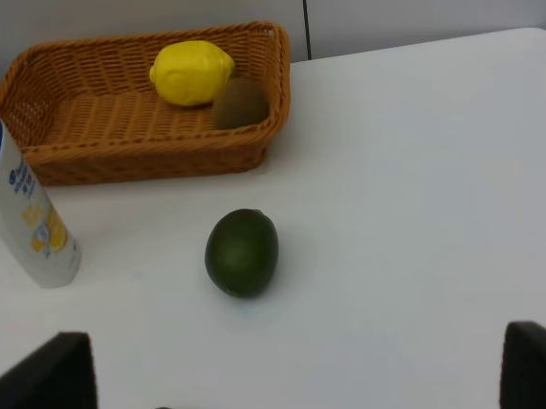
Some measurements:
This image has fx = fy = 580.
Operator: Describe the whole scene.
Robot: A brown woven basket sits toward the back left of a white tabletop, with a yellow item and a brown item inside it. A dark green, rounded object lies in front of the basket, and a white container with blue and yellow printing stands at the left. Dark gripper parts show at the lower corners, and the right side of the table is mostly empty.
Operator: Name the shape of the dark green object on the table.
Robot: Oval, like an egg
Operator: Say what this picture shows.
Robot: A white table holds a woven basket with a yellow item and a brown item in it, a dark green rounded object, and a white container with a blue and yellow design.
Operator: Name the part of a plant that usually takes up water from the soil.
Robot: The roots
Operator: distance between the lemon at pixel (191, 73) and the lime at pixel (242, 252)? (in centimeters) Leave out the unit.
Robot: 22.4
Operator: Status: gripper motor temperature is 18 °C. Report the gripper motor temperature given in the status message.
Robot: The gripper motor temperature is 18 °C.
